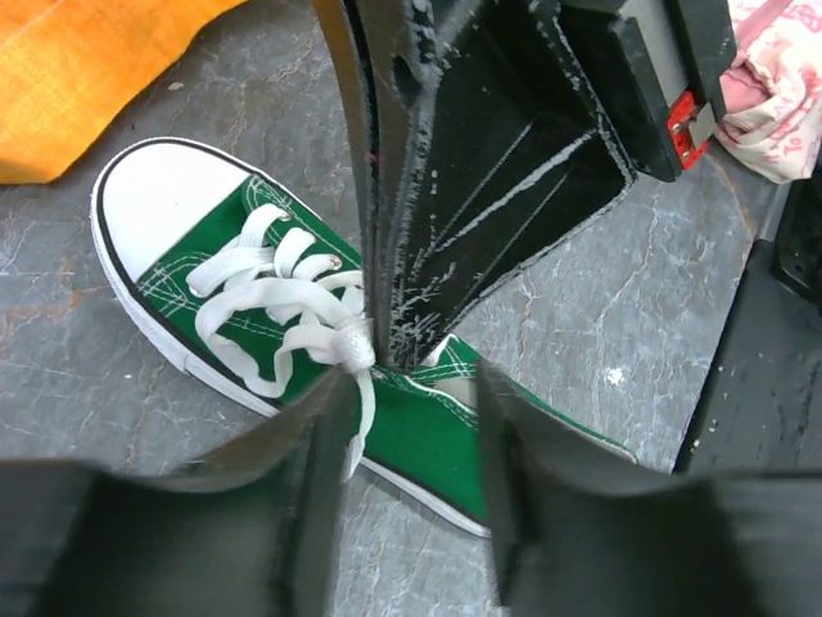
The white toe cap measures 2.3 inches across.
